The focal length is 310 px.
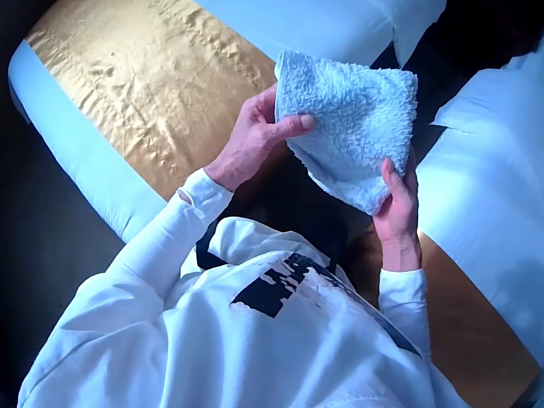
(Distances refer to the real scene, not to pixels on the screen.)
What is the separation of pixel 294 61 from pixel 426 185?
79.1cm

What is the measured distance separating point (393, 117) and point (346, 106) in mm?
54

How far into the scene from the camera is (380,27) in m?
0.848

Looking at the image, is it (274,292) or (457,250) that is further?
(457,250)

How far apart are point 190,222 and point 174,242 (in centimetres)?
3.0

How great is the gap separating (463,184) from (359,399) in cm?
95.0

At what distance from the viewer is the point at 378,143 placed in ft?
1.097

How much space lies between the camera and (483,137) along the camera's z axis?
0.912m

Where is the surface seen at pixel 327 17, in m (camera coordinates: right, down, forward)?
(0.161, -0.582, 0.836)

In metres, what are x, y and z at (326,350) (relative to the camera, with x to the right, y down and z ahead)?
(0.036, 0.104, 0.200)

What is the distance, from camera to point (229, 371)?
159mm

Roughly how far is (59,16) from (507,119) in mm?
1732

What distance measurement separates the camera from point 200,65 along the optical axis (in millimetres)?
808

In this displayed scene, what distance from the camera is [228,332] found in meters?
0.186

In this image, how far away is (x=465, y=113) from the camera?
38.28 inches

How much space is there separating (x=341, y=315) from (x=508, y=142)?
1.063 metres

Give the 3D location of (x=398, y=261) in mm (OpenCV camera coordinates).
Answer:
(162, 76, 376)

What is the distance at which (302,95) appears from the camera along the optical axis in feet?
1.018

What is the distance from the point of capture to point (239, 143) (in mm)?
326
